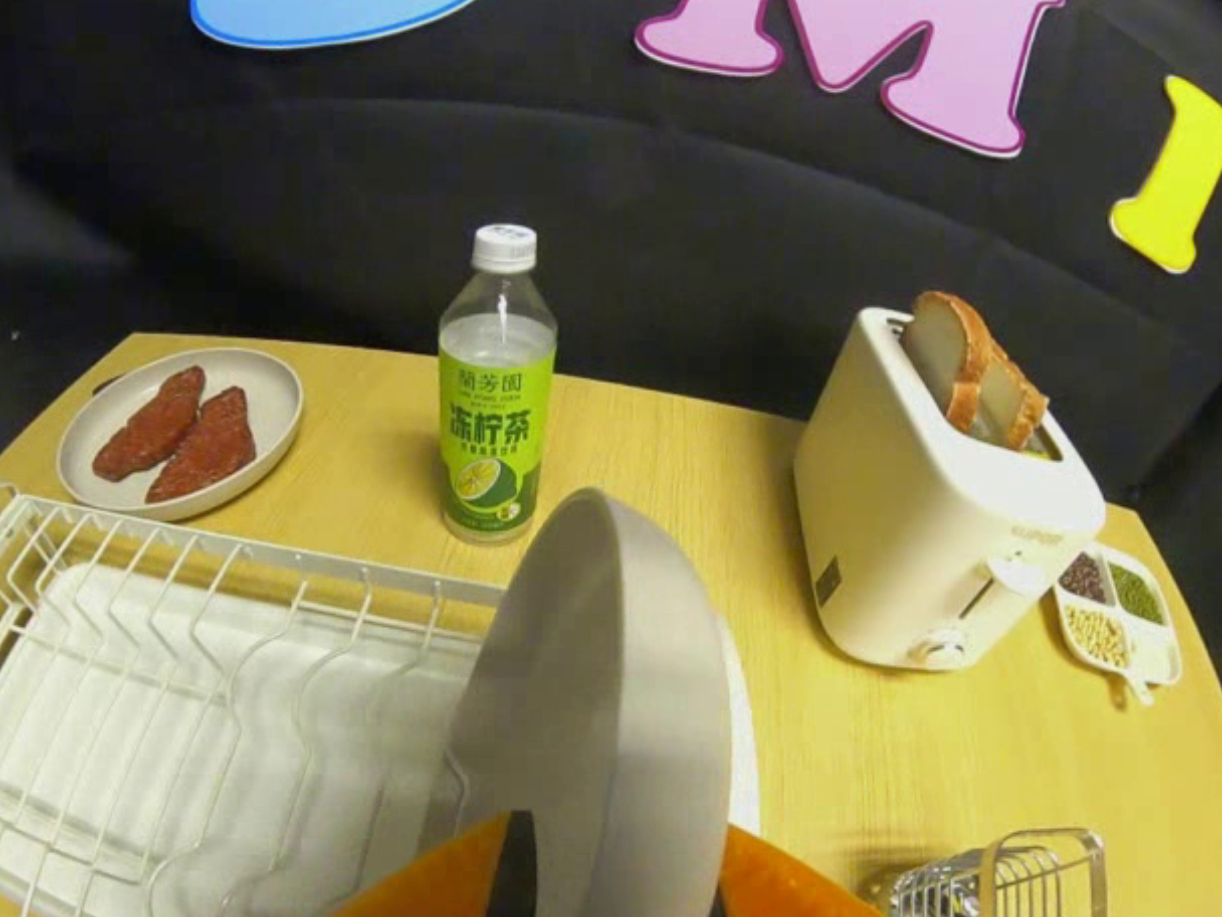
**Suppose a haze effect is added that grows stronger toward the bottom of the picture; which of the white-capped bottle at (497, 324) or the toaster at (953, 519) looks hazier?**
the toaster

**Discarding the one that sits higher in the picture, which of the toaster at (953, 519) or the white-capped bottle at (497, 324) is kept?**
the toaster

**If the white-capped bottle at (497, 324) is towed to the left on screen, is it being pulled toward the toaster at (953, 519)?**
no

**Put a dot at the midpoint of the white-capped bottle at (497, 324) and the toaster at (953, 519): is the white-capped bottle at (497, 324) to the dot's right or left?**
left

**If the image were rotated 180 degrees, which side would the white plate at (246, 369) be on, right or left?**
right

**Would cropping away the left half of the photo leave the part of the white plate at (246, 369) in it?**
no

